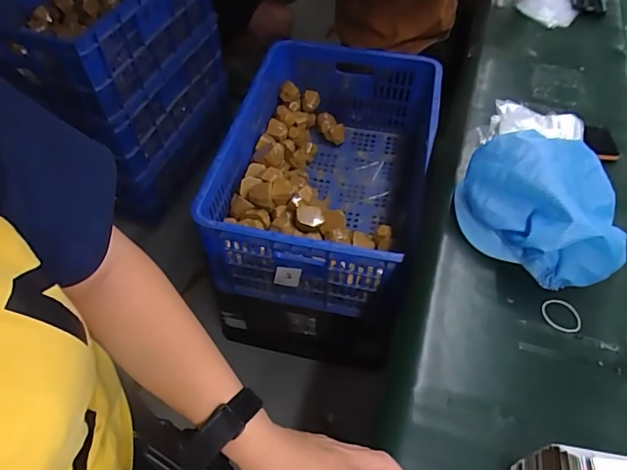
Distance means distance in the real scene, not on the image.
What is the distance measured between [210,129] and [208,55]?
0.231m

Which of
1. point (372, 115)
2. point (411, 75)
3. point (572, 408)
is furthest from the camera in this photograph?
point (372, 115)

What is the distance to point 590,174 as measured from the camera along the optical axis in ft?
2.108

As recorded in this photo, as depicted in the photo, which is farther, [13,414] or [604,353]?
[604,353]

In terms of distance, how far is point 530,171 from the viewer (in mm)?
603

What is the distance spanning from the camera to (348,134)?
1.261m

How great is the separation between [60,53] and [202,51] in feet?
1.590

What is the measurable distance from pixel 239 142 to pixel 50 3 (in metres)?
0.746

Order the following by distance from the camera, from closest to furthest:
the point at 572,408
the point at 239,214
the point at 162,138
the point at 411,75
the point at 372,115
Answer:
1. the point at 572,408
2. the point at 239,214
3. the point at 411,75
4. the point at 372,115
5. the point at 162,138

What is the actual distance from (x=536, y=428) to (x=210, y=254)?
0.619 meters

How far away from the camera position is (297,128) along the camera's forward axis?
46.15 inches

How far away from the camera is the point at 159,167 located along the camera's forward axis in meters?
1.419

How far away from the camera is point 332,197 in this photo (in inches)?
45.18

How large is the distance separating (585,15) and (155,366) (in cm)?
107.1

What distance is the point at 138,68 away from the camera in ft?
3.936

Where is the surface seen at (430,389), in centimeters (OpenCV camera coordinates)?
(13.9, 18.3, 55.5)

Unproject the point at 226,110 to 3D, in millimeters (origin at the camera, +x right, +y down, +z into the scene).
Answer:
(-301, -433, 1621)

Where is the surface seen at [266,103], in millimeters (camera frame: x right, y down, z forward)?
(-114, -321, 1144)

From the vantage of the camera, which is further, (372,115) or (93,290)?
(372,115)

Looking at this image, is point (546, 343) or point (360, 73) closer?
point (546, 343)

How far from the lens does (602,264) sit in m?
0.573

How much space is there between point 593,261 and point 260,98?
30.69 inches

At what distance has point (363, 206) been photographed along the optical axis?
1.126 m
